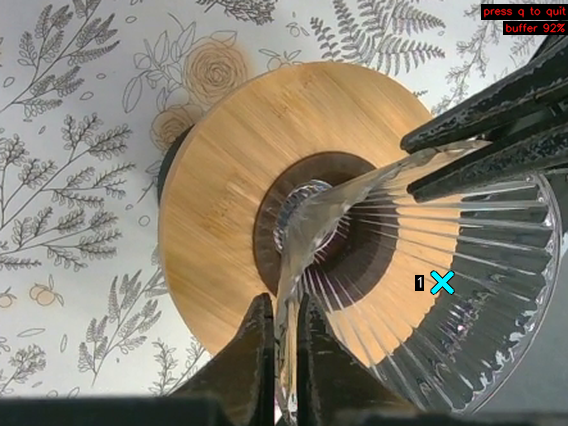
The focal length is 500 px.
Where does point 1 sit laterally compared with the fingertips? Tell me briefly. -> That's 5.9cm right.
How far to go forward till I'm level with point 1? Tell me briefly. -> Point 1 is 3.2cm ahead.
